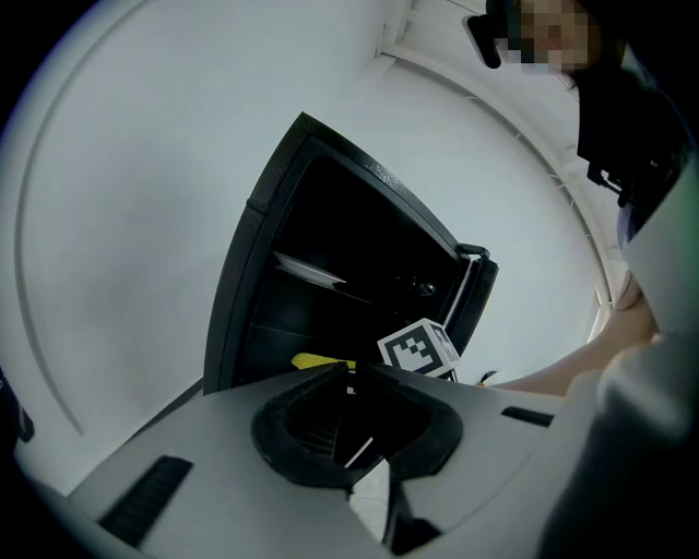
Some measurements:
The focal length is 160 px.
**Verify: point (198, 277) has smaller depth from the camera than point (359, 129). Return JSON.**
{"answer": true}

**I need to know which of point (468, 373) and point (419, 287) is farther from the camera. Return JSON.**
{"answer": "point (468, 373)"}

**Which one is more distant from the lens: point (263, 174) or point (486, 318)? Return JSON.**
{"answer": "point (486, 318)"}

**Distance of point (399, 357) from the lens in centimeters? Return JSON.**
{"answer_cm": 17.2}

